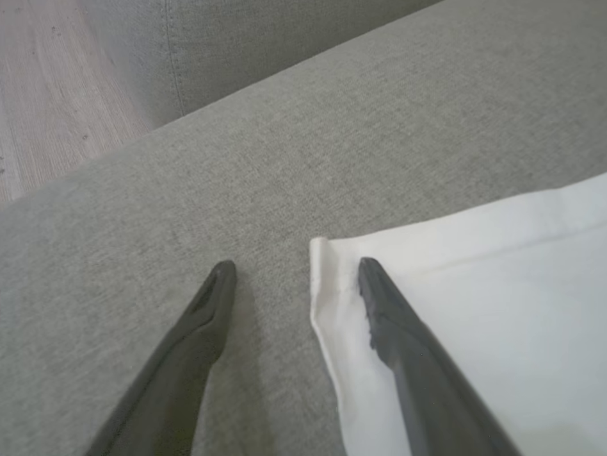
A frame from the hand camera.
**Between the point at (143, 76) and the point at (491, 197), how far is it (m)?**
Roughly 0.318 m.

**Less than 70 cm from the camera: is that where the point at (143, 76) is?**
Yep.

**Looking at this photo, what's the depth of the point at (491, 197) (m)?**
Roughly 0.114 m.

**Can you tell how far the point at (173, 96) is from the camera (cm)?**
Roughly 29.7 cm.

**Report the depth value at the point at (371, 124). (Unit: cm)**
Roughly 13.6 cm.

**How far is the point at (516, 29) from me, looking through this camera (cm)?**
Roughly 16.2 cm.

